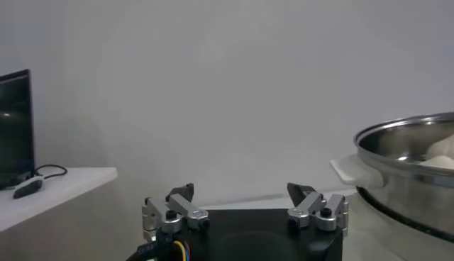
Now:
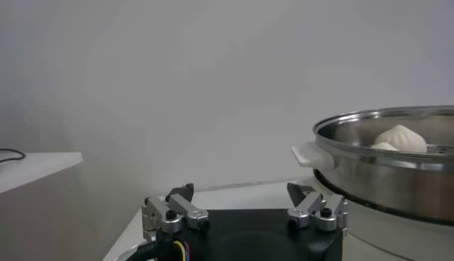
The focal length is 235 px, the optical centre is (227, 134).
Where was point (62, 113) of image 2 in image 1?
[98, 128]
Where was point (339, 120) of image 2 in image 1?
[384, 128]
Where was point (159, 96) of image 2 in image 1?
[189, 108]
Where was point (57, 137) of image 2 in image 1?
[94, 151]
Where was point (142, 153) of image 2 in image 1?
[173, 165]
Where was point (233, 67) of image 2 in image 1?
[262, 76]
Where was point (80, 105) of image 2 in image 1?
[115, 120]
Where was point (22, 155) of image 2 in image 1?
[64, 171]
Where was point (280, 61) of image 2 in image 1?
[311, 66]
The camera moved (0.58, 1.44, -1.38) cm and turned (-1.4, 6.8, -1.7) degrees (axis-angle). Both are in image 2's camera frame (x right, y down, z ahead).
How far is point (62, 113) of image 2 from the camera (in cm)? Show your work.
In image 1: (98, 128)
Lens distortion: small
With the camera's turn undone = (98, 128) rotated by (1.4, -6.8, 1.7) degrees = (59, 117)
Parallax in y = 117 - 113 = 4 px, too small to triangulate
Depth ≈ 66.6 cm
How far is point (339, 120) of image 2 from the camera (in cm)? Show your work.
In image 1: (384, 128)
Lens distortion: small
With the camera's turn undone = (384, 128) rotated by (1.4, -6.8, 1.7) degrees = (347, 127)
Parallax in x = 347 - 339 = 8 px, too small to triangulate
Depth ≈ 43.9 cm
